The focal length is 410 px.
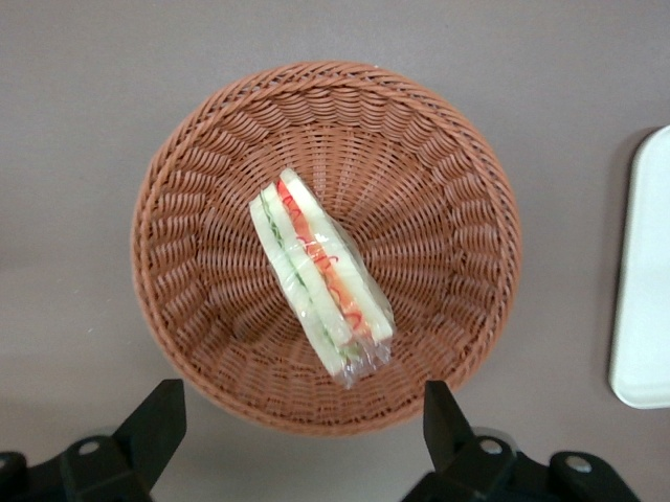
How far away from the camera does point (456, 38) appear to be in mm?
317

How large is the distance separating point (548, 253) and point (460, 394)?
0.518 ft

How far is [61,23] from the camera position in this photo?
310mm

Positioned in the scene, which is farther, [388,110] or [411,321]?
[411,321]

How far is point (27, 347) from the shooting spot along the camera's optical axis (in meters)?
0.376

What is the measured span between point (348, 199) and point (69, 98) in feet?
0.778

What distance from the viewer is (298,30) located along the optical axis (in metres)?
0.314

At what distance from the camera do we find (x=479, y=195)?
0.299 metres

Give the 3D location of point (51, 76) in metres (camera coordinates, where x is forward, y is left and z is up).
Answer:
(0.319, 0.226, 0.142)

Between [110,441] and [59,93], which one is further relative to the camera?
[59,93]

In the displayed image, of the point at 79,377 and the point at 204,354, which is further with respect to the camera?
the point at 79,377

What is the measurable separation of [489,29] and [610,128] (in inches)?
5.16

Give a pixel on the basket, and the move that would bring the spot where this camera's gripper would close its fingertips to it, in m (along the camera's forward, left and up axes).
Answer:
(209, 314), offset (0.193, 0.100, 0.002)

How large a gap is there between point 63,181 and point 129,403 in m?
0.214

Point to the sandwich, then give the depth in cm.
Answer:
(319, 274), 26.4 cm

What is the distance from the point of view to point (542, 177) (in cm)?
34.5

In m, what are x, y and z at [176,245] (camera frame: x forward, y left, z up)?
(0.329, 0.131, 0.009)

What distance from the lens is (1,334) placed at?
1.220 feet

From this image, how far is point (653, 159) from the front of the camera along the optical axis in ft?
1.116
